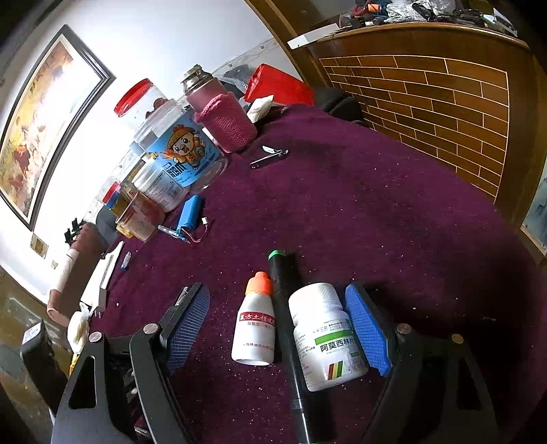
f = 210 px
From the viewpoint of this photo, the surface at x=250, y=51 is 1128 millimeters away.
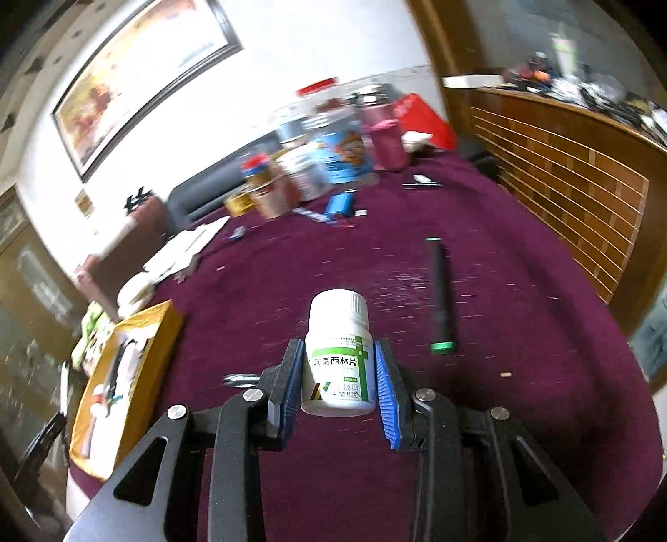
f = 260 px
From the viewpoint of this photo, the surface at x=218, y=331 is 324 millimeters away.
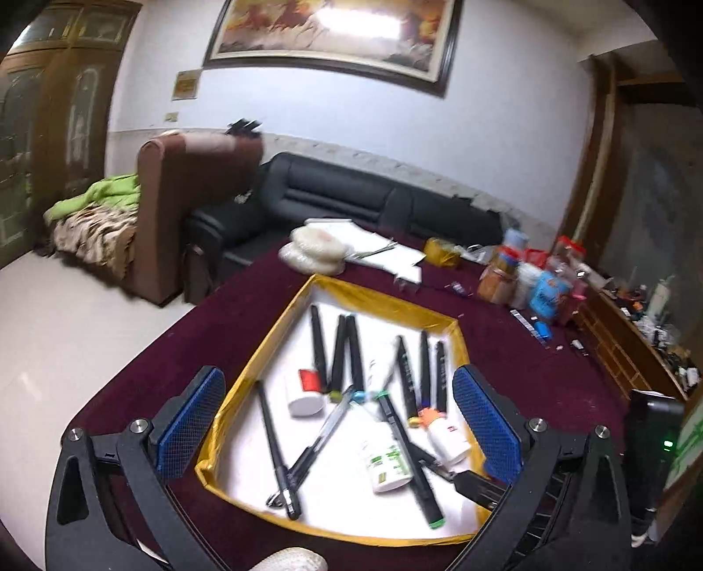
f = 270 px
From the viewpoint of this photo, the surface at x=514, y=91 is 1191 millimeters away.
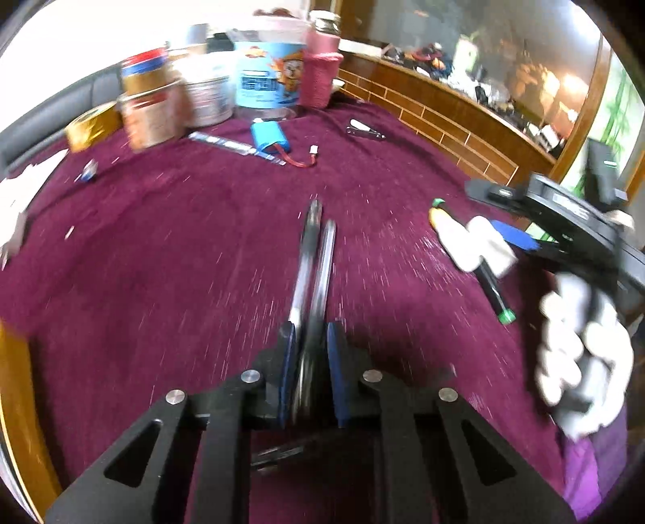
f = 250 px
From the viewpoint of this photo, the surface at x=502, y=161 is 585 millimeters away.
